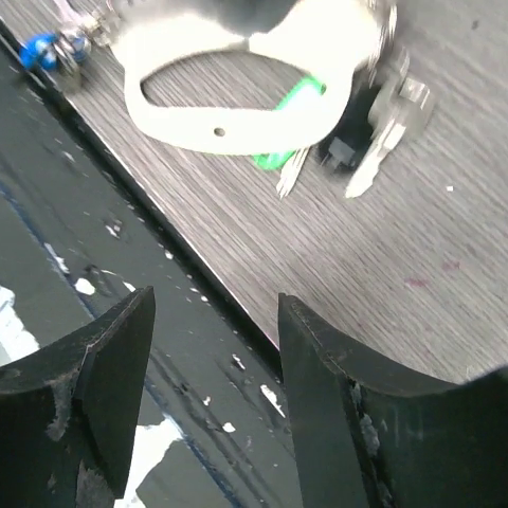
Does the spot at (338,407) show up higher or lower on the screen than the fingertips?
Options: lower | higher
lower
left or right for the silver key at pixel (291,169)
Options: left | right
right
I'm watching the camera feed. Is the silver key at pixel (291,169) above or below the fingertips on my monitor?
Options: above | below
above
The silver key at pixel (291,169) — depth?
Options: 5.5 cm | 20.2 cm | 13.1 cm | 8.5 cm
20.2 cm
